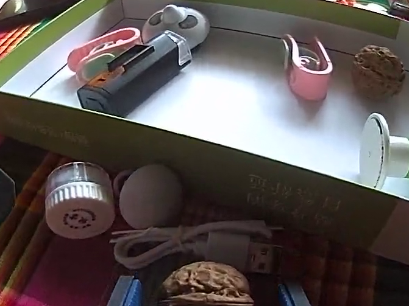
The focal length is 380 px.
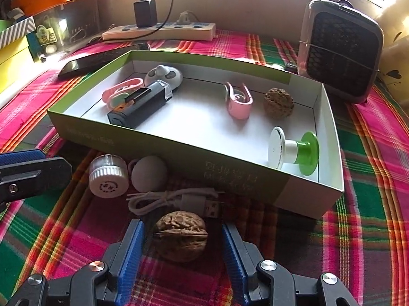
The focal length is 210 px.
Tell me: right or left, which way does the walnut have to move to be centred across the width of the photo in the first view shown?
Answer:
left
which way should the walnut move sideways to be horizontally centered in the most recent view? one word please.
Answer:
left
